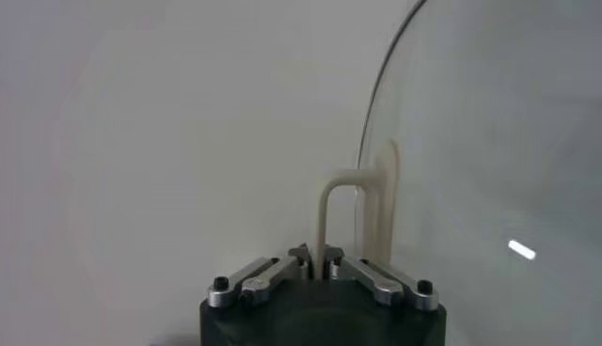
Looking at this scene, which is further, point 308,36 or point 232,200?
point 232,200

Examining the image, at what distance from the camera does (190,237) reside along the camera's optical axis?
0.617 meters

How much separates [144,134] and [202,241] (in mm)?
232

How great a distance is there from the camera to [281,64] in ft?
1.651

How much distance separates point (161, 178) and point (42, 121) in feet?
0.709

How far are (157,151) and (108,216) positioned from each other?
176mm

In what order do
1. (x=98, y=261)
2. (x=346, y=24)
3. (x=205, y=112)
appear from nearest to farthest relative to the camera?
(x=346, y=24)
(x=205, y=112)
(x=98, y=261)

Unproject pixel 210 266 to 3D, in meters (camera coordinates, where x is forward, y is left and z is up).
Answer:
(0.642, 0.192, -0.192)

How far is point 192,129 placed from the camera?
539mm

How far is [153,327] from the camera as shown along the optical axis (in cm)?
70.0

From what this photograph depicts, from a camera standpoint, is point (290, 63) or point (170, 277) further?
point (170, 277)

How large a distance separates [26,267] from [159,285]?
27.2cm

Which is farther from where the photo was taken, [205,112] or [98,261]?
[98,261]

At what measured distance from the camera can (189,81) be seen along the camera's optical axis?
1.674ft

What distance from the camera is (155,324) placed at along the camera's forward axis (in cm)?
69.6

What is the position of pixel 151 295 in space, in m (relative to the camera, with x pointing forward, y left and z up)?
(0.665, 0.326, -0.263)

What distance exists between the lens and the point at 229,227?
610mm

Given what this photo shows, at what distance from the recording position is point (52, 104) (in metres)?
0.520

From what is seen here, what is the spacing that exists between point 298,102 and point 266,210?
0.213 m

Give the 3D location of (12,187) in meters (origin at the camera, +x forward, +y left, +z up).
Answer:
(0.574, 0.543, -0.025)

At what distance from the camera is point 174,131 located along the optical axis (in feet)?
1.771

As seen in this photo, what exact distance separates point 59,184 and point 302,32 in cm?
52.1

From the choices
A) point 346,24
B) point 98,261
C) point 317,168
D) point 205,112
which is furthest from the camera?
point 98,261
